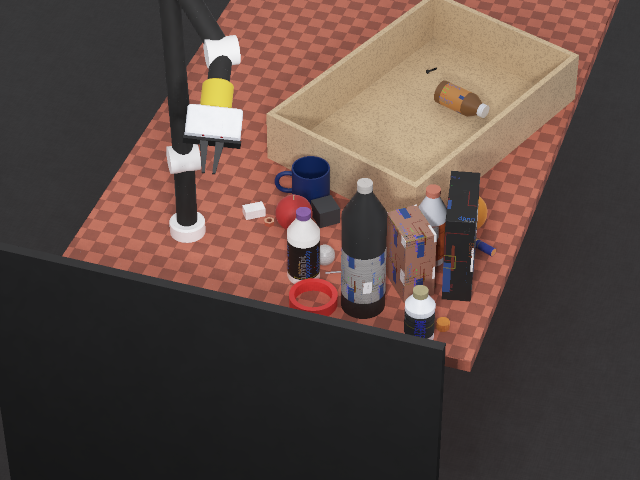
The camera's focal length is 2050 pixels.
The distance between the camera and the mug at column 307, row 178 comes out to 4.36 metres.
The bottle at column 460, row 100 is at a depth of 4.53 metres.
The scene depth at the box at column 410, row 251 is 4.01 metres.
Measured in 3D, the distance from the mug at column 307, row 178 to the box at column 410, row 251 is 0.44 metres.
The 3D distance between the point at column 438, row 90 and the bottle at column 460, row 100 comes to 0.06 metres.
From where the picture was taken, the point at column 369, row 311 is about 4.05 metres away.
